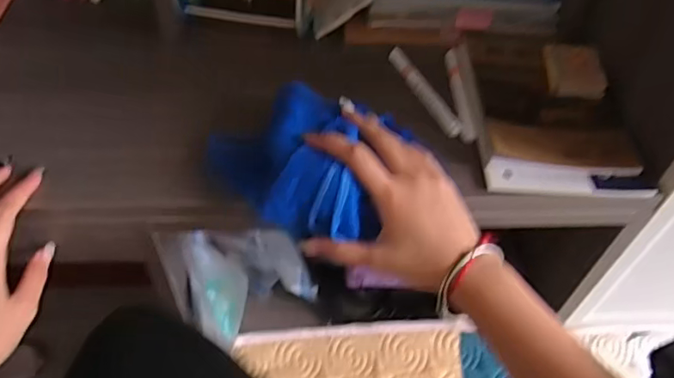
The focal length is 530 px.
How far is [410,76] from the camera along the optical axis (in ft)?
1.725

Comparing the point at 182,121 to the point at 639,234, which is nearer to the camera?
the point at 639,234

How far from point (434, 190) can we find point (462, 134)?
107 millimetres

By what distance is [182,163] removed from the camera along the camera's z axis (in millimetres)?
541

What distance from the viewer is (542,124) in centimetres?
49.4

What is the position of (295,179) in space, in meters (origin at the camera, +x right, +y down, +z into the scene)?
(-0.031, -0.007, 0.390)

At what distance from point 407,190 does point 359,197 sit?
36 mm

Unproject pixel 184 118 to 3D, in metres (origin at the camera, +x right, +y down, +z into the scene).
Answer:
(-0.161, -0.075, 0.557)

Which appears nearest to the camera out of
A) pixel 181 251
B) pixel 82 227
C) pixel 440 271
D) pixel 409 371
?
pixel 440 271

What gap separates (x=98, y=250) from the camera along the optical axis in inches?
18.54

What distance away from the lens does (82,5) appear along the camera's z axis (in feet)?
1.976

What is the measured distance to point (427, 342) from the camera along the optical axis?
0.655m

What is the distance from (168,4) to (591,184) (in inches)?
16.97

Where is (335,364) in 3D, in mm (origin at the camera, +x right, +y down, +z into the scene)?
(-2, 213, 640)

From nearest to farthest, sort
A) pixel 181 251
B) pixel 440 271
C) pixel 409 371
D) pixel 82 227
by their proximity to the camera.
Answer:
1. pixel 440 271
2. pixel 82 227
3. pixel 181 251
4. pixel 409 371

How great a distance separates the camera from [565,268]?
561 mm

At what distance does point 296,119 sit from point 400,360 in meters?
0.360

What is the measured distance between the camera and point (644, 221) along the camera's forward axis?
0.479 meters

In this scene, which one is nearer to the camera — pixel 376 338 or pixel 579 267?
pixel 579 267

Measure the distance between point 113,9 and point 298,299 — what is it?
42.4cm

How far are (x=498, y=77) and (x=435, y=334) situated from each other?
0.319m

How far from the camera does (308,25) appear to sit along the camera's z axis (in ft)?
1.864

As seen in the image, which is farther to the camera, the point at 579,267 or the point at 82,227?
the point at 579,267
